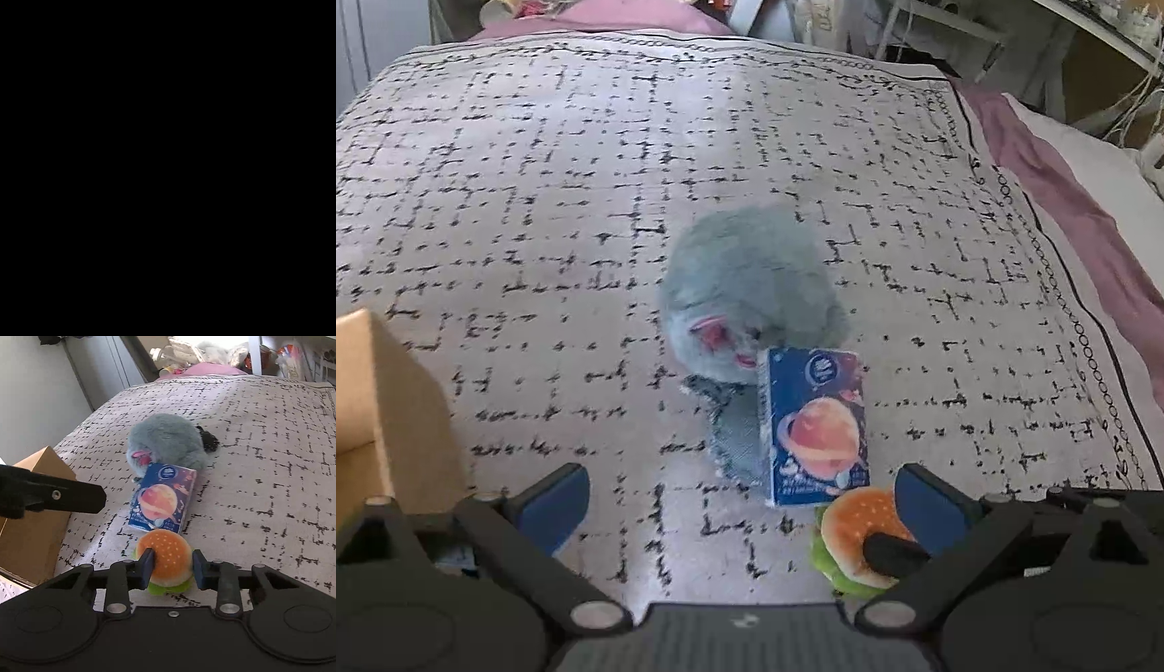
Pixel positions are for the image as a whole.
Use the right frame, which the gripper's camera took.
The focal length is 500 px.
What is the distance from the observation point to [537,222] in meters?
0.329

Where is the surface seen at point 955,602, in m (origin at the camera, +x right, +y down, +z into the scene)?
(0.030, 0.038, 0.061)

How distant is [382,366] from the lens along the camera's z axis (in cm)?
14.9

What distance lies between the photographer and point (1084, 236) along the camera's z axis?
0.452m

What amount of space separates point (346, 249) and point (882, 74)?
618 millimetres

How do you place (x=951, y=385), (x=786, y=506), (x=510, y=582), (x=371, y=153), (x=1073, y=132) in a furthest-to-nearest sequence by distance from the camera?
(x=1073, y=132) > (x=371, y=153) > (x=951, y=385) > (x=786, y=506) > (x=510, y=582)

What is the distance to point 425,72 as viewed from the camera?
0.440 m

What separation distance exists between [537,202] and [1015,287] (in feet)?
1.264

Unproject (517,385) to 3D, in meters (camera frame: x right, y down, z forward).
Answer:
(-0.129, 0.027, 0.255)

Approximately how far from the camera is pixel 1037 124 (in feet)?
2.146

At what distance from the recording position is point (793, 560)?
0.219 meters

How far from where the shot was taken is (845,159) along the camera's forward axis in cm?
42.3

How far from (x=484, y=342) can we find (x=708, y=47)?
468mm

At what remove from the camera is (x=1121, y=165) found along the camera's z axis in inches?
26.74

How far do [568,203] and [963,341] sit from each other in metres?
0.299

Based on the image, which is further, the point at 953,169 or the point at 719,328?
the point at 953,169

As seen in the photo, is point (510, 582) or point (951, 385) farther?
point (951, 385)
